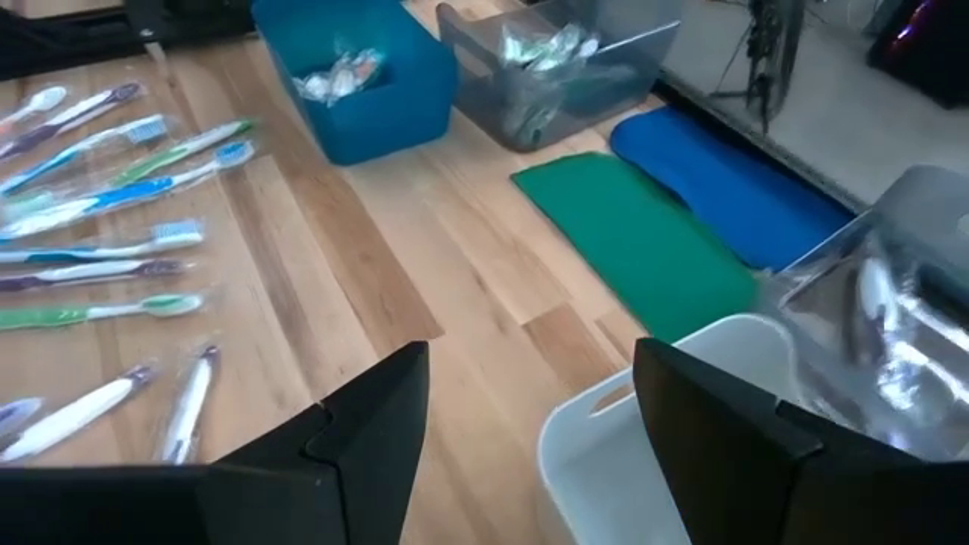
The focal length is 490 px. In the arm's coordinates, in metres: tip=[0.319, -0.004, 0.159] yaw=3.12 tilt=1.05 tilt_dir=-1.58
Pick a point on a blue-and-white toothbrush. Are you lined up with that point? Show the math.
Blue-and-white toothbrush: pixel (58, 217)
Spot straight below the gripper: (519, 529)
Offset right in the image ≈ -0.320 m
Offset up in the image ≈ 0.188 m
Image right, in the arm's axes = (cos(yaw), sin(yaw)) = (cos(3.12), sin(3.12)) = (-1.000, 0.022)
Image up, in the arm's axes = (-sin(yaw), cos(yaw)) = (-0.022, -1.000)
Move = offset right · image right + offset up · image up = -0.320 · (-1.000, 0.022) + 0.188 · (-0.022, -1.000) = (0.316, -0.195) m
New position = tip + move = (0.319, -0.004) + (0.316, -0.195) = (0.635, -0.199) m
Distance to move = √(0.316² + (-0.195)²) = 0.371 m
Lined up (within 0.02 m)? 0.371 ≥ 0.02, so no
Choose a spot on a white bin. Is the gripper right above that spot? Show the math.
White bin: pixel (607, 506)
Spot straight below the gripper: (519, 529)
Offset right in the image ≈ 0.045 m
Offset up in the image ≈ 0.011 m
Image right, in the arm's axes = (cos(yaw), sin(yaw)) = (cos(3.12), sin(3.12)) = (-1.000, 0.022)
Image up, in the arm's axes = (-sin(yaw), cos(yaw)) = (-0.022, -1.000)
Move = offset right · image right + offset up · image up = 0.045 · (-1.000, 0.022) + 0.011 · (-0.022, -1.000) = (-0.045, -0.010) m
New position = tip + move = (0.319, -0.004) + (-0.045, -0.010) = (0.274, -0.014) m
Distance to move = √((-0.045)² + (-0.010)²) = 0.046 m
Lined up (within 0.02 m)? 0.046 ≥ 0.02, so no
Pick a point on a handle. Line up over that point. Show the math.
Handle: pixel (21, 318)
Spot straight below the gripper: (519, 529)
Offset right in the image ≈ -0.301 m
Offset up in the image ≈ 0.109 m
Image right, in the arm's axes = (cos(yaw), sin(yaw)) = (cos(3.12), sin(3.12)) = (-1.000, 0.022)
Image up, in the arm's axes = (-sin(yaw), cos(yaw)) = (-0.022, -1.000)
Move = offset right · image right + offset up · image up = -0.301 · (-1.000, 0.022) + 0.109 · (-0.022, -1.000) = (0.299, -0.116) m
New position = tip + move = (0.319, -0.004) + (0.299, -0.116) = (0.618, -0.120) m
Distance to move = √(0.299² + (-0.116)²) = 0.321 m
Lined up already (within 0.02 m)? 0.321 ≥ 0.02, so no
